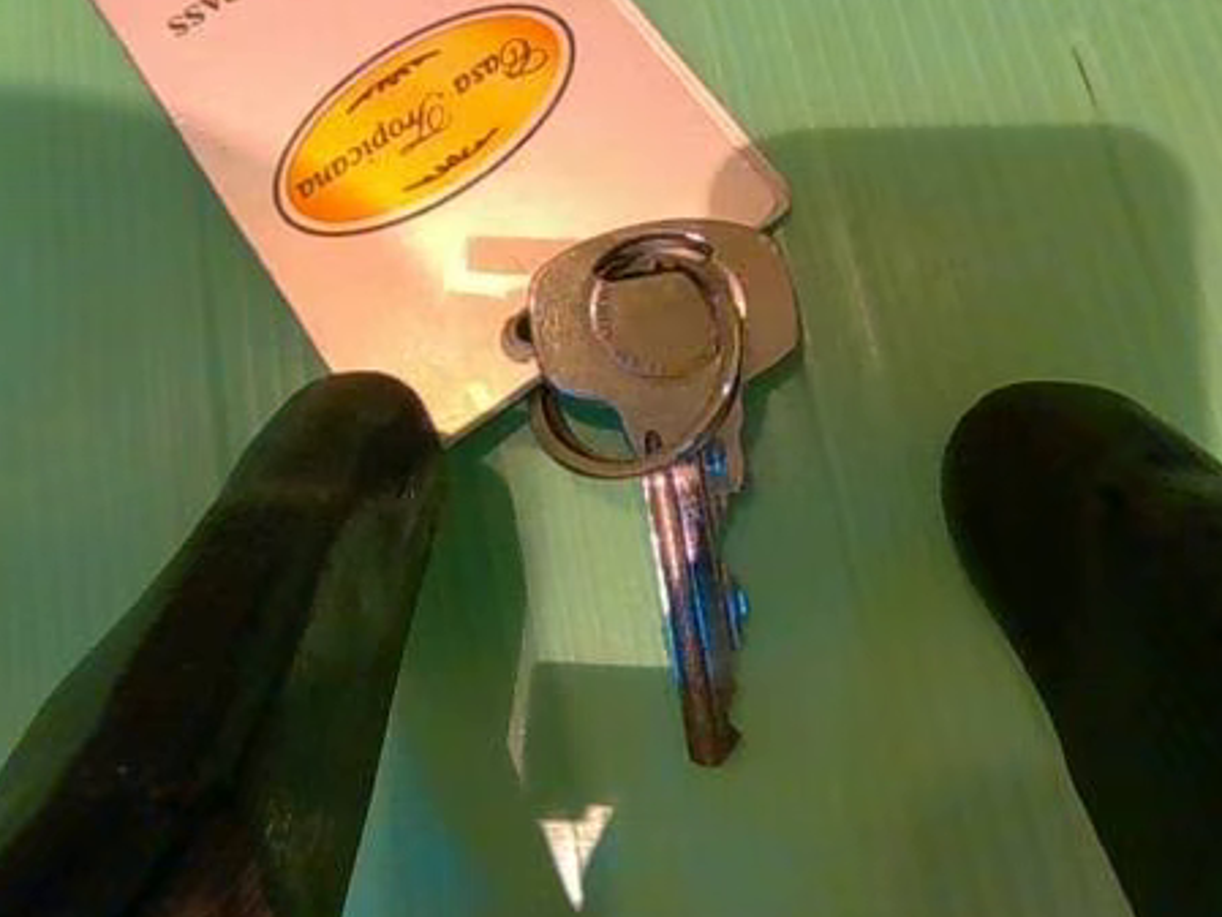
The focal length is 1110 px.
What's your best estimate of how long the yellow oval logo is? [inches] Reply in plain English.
My estimate is 1.5 in.

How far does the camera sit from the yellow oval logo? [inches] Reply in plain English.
Close to 4.7 in.

